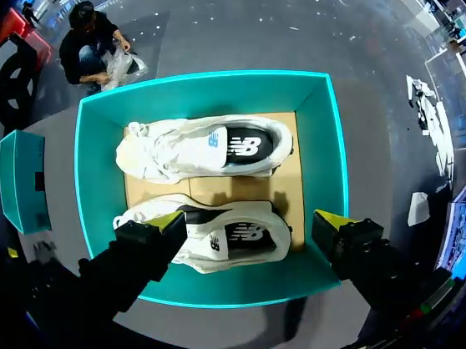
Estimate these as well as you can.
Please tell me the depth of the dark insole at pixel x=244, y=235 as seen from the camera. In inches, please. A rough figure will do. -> Roughly 10 inches.
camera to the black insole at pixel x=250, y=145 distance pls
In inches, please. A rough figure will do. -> Roughly 10 inches.
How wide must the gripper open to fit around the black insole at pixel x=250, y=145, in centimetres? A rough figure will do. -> Roughly 7 centimetres.
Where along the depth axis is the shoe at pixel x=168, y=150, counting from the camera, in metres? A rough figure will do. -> Roughly 0.26 metres.
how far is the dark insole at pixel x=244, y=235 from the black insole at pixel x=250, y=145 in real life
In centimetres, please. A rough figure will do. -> Roughly 14 centimetres.
